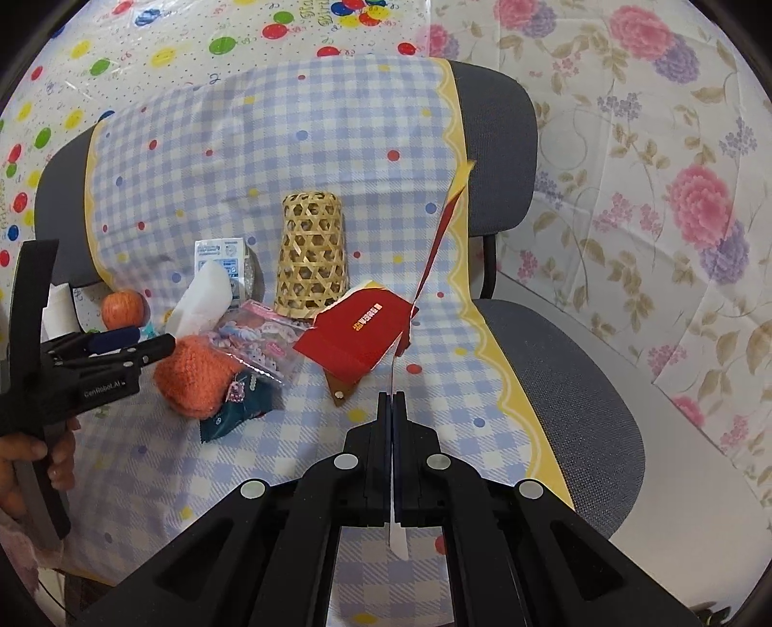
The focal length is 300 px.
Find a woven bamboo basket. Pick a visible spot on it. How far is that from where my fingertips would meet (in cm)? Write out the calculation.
Where the fingertips would meet: at (391, 410), depth: about 12.9 cm
Woven bamboo basket: at (312, 277), depth: about 30.5 cm
Ahead = object depth - fingertip depth = 30.5 - 12.9 = 17.6 cm
Right of the fingertips: about -8.3 cm
Down from the fingertips: about -9.0 cm
Straight-line distance = sqrt(ahead^2 + right^2 + down^2) = sqrt(17.6^2 + (-8.3)^2 + (-9.0)^2) = 21.4 cm
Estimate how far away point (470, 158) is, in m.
0.337
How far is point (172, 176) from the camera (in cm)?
27.5
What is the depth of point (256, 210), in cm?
34.0
